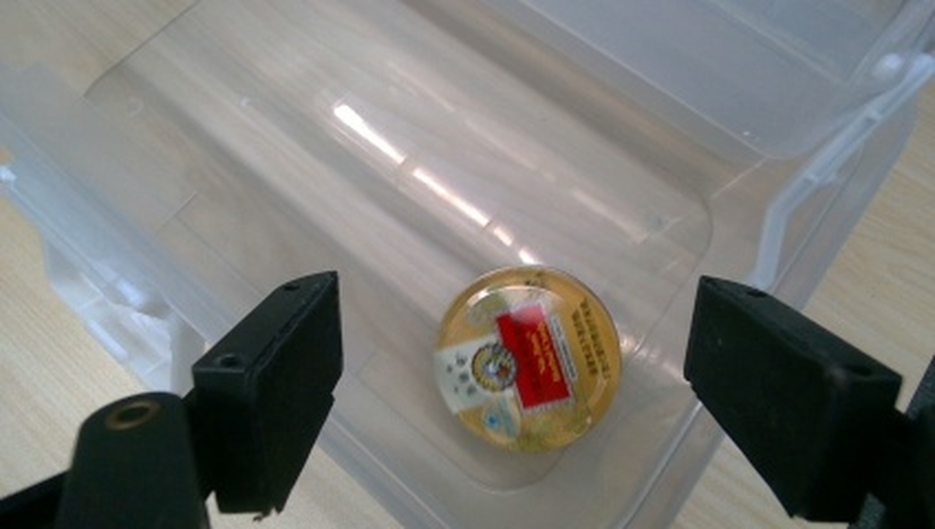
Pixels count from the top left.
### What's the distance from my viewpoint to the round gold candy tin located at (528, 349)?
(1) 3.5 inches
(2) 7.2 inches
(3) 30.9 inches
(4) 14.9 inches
(2)

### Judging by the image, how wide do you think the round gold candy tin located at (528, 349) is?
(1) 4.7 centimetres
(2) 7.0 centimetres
(2)

